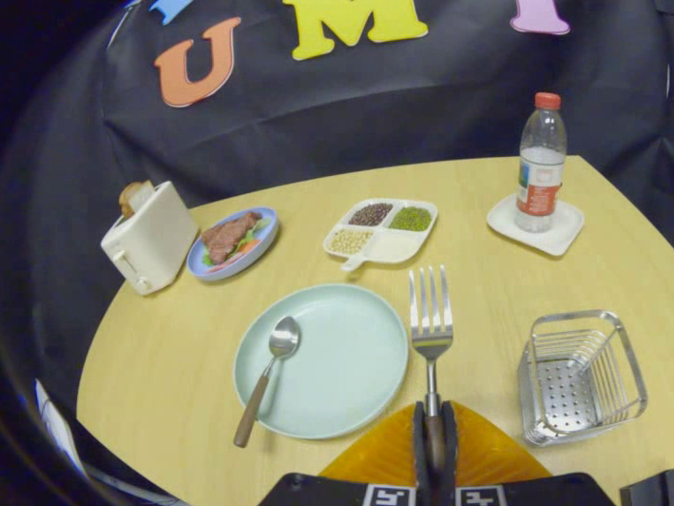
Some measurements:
Between the spoon at pixel x=268, y=374 and the point at x=509, y=136, the lens is nearest to the spoon at pixel x=268, y=374.
The plate at pixel x=343, y=367 appears at a camera distance of 0.306 metres.
From the plate at pixel x=343, y=367 to the spoon at pixel x=268, y=374 it is 0.086 metres.
From the viewpoint of this photo, the holder at pixel x=583, y=376 is 0.196 metres away.
In the comparison between the point at x=261, y=154 and the point at x=546, y=262, the closer to the camera is the point at x=546, y=262.
The tabletop at pixel x=647, y=282 lies at roughly 0.231 metres from the camera.
